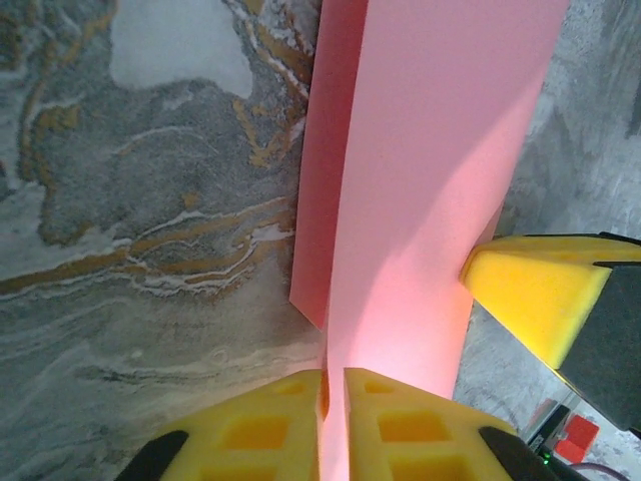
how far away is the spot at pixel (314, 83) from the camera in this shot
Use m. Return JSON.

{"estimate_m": 0.073}

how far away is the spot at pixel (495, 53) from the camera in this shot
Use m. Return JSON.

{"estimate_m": 0.109}

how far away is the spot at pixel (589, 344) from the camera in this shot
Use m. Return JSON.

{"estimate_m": 0.119}

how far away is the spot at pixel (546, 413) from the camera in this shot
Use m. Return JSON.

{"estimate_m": 0.400}

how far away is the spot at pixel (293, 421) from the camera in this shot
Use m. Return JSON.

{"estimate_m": 0.067}

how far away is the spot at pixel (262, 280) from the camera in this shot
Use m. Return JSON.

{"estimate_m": 0.081}

